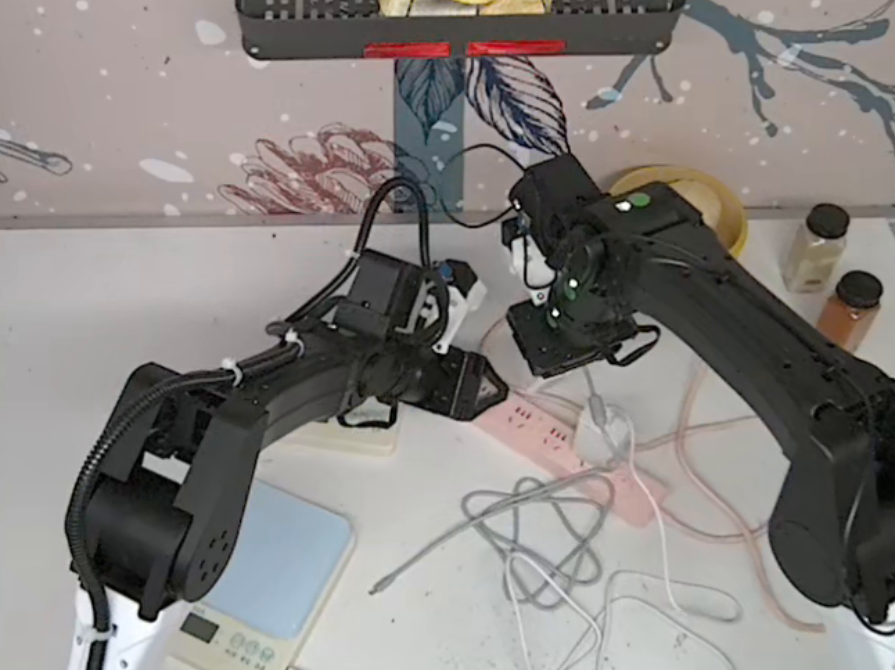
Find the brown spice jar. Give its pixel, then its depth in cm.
(848, 316), 103.5 cm
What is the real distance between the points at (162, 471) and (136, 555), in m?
0.063
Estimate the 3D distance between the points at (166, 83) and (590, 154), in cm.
51.1
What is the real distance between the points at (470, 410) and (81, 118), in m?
0.587
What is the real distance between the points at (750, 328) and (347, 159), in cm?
68.9
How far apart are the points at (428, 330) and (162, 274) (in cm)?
40.9
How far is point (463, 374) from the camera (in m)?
0.938
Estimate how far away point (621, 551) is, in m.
0.942
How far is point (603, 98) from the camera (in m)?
1.183
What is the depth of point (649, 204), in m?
0.717
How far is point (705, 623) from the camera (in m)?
0.893
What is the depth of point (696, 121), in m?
1.200
